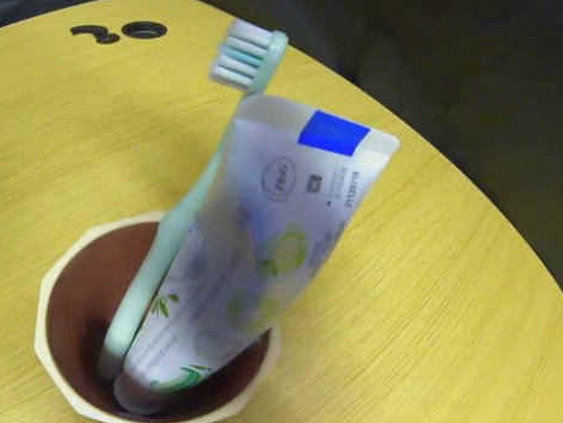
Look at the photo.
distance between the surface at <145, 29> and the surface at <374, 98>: 28.2 cm
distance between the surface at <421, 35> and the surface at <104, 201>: 31.0 cm
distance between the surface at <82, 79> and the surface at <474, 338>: 44.3 cm
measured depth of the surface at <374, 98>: 40.4 cm
